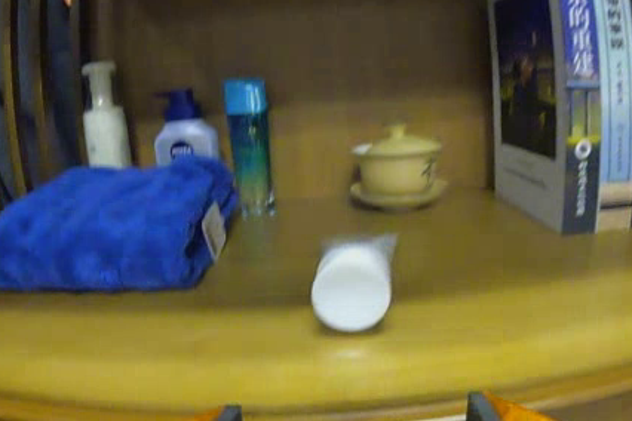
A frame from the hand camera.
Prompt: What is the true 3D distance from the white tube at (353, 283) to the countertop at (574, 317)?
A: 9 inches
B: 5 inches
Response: B: 5 inches

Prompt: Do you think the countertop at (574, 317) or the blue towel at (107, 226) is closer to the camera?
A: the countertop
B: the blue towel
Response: A: the countertop

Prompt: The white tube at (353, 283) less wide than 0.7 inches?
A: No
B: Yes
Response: A: No

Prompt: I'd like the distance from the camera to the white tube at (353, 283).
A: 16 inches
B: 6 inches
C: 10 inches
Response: C: 10 inches

